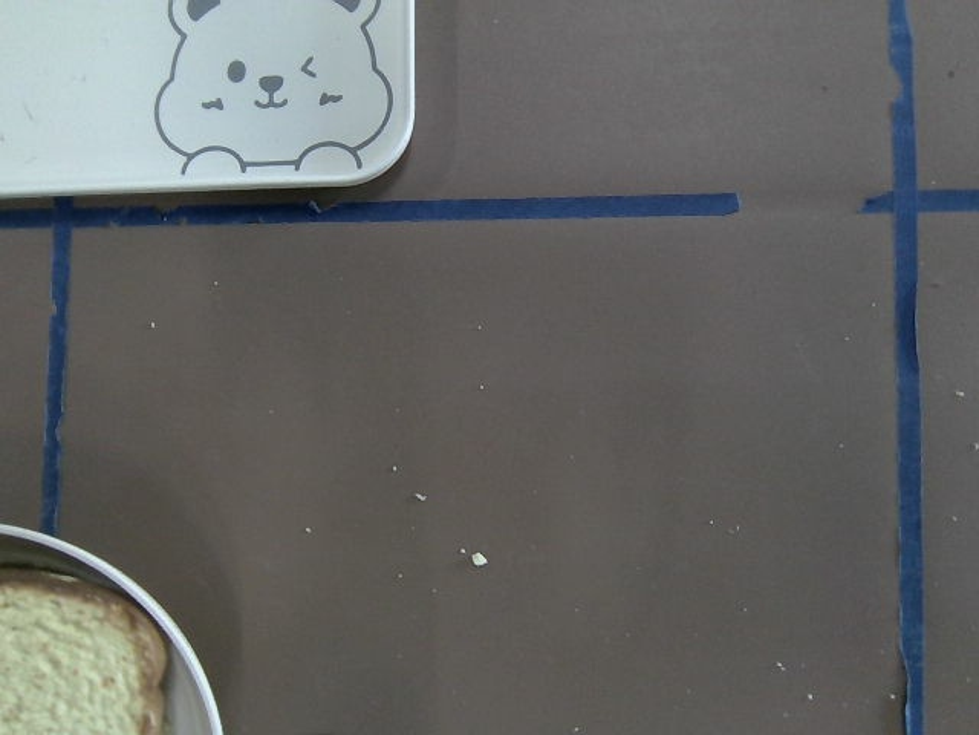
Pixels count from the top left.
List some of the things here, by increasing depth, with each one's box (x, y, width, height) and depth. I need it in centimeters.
1. bread slice: [0, 568, 167, 167], 29.2 cm
2. white bowl: [0, 524, 223, 211], 31.0 cm
3. blue tape strip: [861, 190, 118, 24], 31.4 cm
4. blue tape strip: [889, 0, 36, 735], 31.5 cm
5. blue tape strip: [0, 193, 740, 35], 32.2 cm
6. blue tape strip: [40, 199, 33, 337], 34.6 cm
7. white bear tray: [0, 0, 415, 198], 34.9 cm

